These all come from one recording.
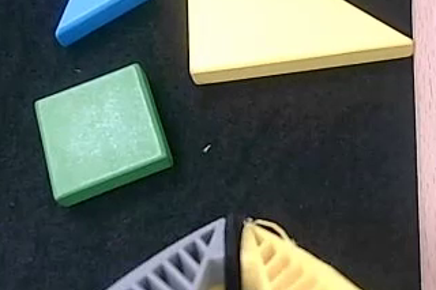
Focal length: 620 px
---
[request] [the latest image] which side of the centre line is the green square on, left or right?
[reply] left
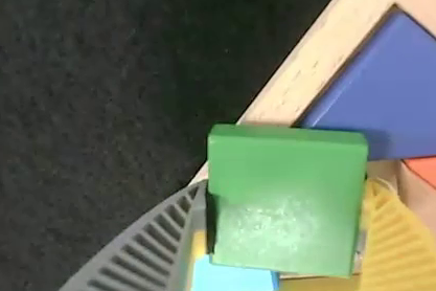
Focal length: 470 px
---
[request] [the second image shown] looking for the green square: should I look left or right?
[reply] right
